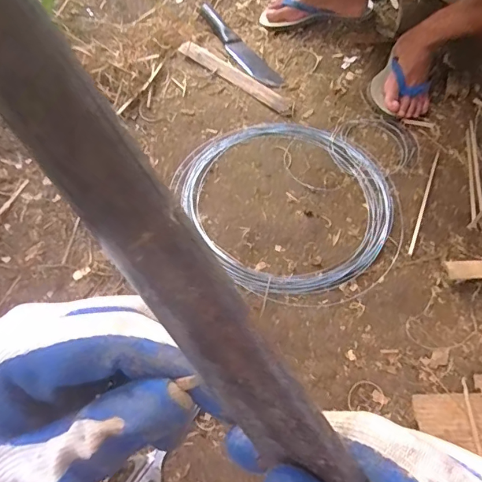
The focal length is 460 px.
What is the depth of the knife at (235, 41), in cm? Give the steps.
Opposite edges: (199, 9), (278, 87)
Actual size across the line of sight ≈ 25.9 cm
Apparent size = √((278 - 199)² + (87 - 9)²) = 111 px
Distance = focal length · actual size / apparent size = 460 · 25.9 / 111 = 107.3 cm
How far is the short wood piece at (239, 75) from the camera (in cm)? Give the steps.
Opposite edges: (181, 44), (291, 110)
Actual size across the line of sight ≈ 28.2 cm
Apparent size = √((291 - 181)² + (110 - 44)²) = 128 px
Distance = focal length · actual size / apparent size = 460 · 28.2 / 128 = 101.3 cm
